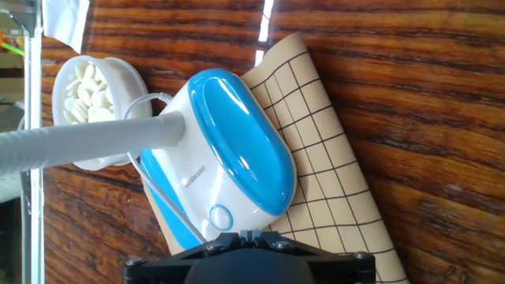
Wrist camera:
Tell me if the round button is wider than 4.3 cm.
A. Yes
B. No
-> B
